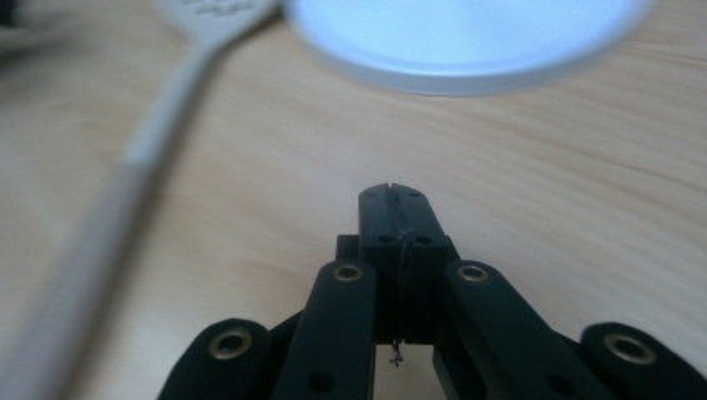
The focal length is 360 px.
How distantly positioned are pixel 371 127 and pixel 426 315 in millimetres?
116

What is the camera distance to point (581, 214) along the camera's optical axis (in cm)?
13.9

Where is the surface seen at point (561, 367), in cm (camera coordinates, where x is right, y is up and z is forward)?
(2.9, -2.3, 4.9)

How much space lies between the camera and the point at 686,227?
131 mm

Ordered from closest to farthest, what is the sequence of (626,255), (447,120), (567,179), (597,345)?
(597,345), (626,255), (567,179), (447,120)

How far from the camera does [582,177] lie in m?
0.148

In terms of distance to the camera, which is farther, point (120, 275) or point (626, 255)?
point (120, 275)

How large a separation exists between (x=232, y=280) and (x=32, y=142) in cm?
16.2

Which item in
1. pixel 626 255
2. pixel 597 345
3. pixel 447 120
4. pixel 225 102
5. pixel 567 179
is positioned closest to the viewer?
pixel 597 345

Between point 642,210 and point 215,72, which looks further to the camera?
point 215,72

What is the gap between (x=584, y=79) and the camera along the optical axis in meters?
0.178

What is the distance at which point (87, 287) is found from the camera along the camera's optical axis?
148 mm

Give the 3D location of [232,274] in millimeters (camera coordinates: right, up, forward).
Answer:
(-48, -30, 143)

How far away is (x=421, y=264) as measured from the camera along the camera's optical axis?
0.077m

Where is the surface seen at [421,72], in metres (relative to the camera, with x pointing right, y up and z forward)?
(0.034, 0.063, 0.179)

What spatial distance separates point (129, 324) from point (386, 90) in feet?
0.511

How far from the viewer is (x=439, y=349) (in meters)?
0.076

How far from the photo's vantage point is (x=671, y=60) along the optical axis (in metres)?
0.178

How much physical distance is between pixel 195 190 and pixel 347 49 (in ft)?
0.358

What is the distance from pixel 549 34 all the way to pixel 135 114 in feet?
0.749

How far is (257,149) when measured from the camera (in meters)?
0.179

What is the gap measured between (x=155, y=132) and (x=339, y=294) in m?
0.175

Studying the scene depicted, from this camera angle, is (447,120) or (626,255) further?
(447,120)
